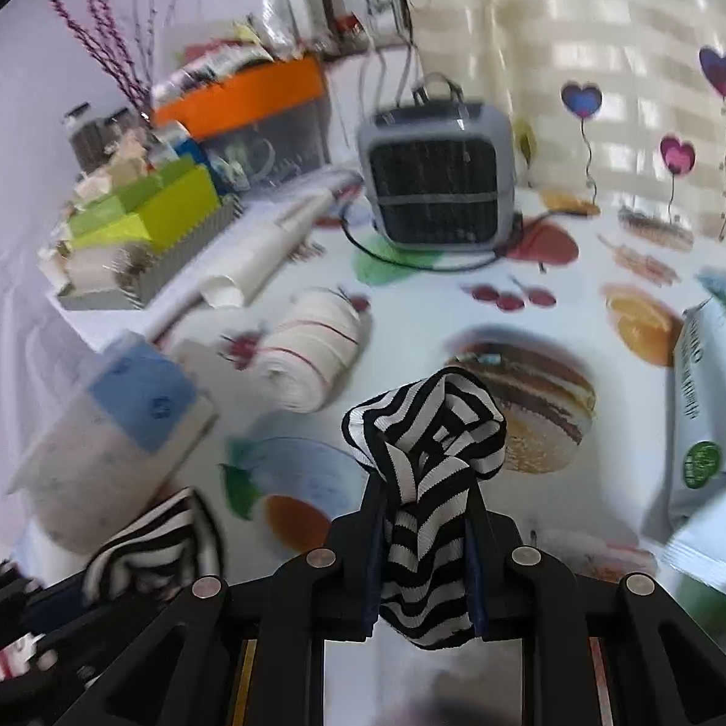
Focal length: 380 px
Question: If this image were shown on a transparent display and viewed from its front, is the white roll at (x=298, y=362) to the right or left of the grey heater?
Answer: left

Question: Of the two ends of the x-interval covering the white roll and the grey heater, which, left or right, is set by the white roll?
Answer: left

